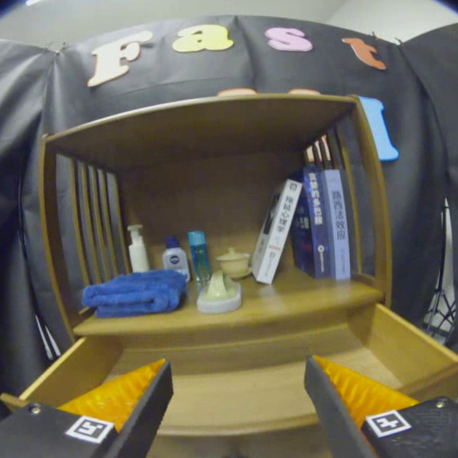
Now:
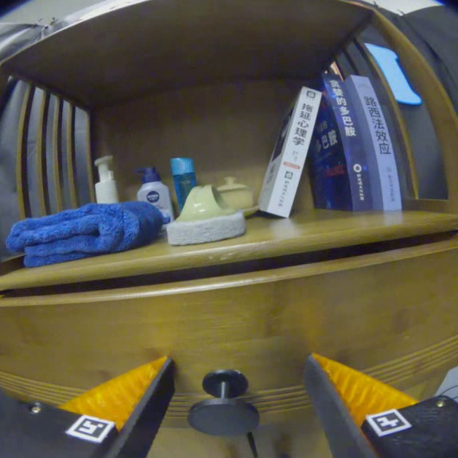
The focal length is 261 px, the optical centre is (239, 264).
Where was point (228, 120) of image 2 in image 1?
[230, 192]
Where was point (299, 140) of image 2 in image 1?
[281, 228]
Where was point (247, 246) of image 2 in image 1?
[246, 319]
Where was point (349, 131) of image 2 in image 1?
[317, 220]
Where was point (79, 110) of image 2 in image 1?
[108, 176]
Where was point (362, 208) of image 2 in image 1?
[323, 277]
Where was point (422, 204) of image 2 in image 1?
[361, 278]
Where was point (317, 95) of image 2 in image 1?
[298, 186]
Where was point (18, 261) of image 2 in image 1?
[90, 312]
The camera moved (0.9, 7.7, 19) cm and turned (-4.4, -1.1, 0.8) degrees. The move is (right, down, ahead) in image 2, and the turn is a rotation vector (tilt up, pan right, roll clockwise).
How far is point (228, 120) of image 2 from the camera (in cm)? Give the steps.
Match in image 1: (230, 192)
Lens distortion: too large to triangulate
Depth ≈ 47.8 cm
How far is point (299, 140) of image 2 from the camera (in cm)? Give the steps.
Match in image 1: (281, 228)
Lens distortion: too large to triangulate
Depth ≈ 33.3 cm
